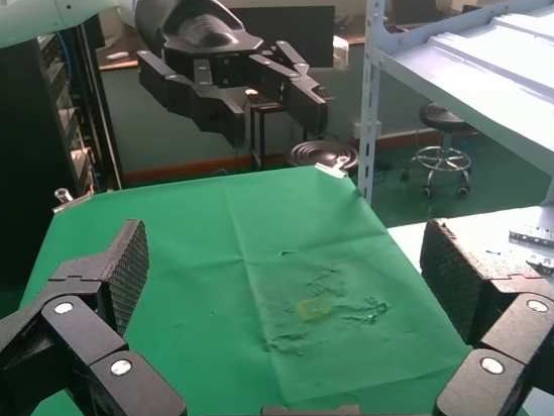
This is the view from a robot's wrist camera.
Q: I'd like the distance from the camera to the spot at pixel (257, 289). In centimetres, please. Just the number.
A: 66.3
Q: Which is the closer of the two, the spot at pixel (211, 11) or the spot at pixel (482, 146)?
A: spot at pixel (211, 11)
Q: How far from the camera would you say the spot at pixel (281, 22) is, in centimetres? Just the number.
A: 213.9
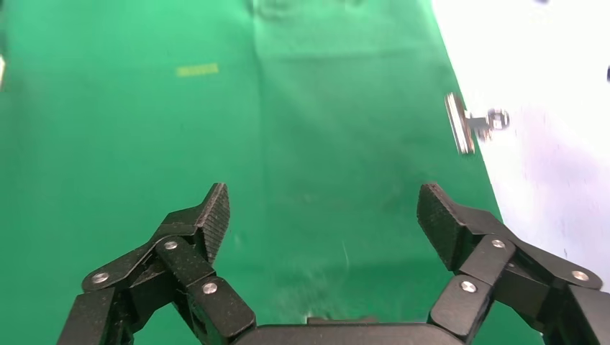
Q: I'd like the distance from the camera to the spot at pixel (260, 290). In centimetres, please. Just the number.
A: 30.6
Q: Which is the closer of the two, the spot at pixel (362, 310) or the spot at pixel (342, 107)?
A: spot at pixel (362, 310)
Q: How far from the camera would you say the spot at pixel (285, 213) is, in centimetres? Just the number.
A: 33.4
